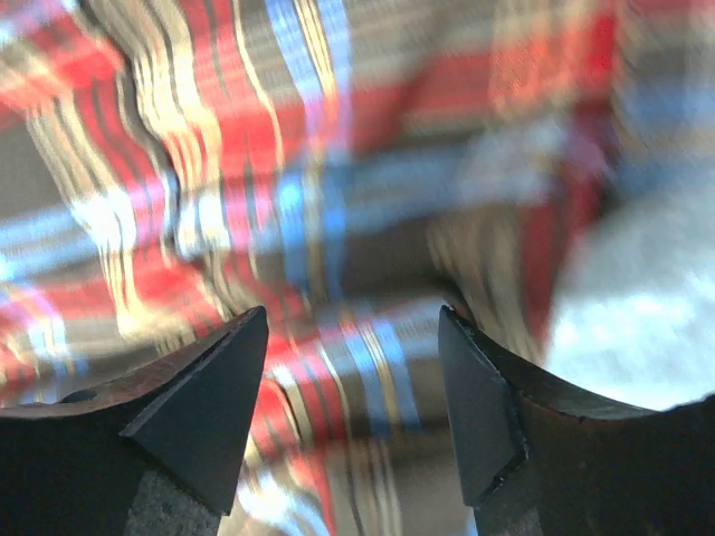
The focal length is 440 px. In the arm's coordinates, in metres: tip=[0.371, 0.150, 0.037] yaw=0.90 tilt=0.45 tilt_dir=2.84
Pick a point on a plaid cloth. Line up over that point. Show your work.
Plaid cloth: at (212, 159)
Spot straight below the gripper: (363, 290)
Offset right in the image ≈ -0.052 m
Offset up in the image ≈ 0.049 m
Image right, in the arm's axes = (cos(yaw), sin(yaw)) = (cos(0.90), sin(0.90)) = (0.622, 0.783)
Image up, in the arm's axes = (-sin(yaw), cos(yaw)) = (-0.783, 0.622)
Move = offset right × image right + offset up × image up = -0.052 × (0.622, 0.783) + 0.049 × (-0.783, 0.622) = (-0.071, -0.010) m
Goal = tip + move = (0.371, 0.150) + (-0.071, -0.010) = (0.300, 0.140) m
Length of the move = √((-0.071)² + (-0.010)²) = 0.072 m
Already lined up (within 0.02 m)? 0.072 ≥ 0.02, so no
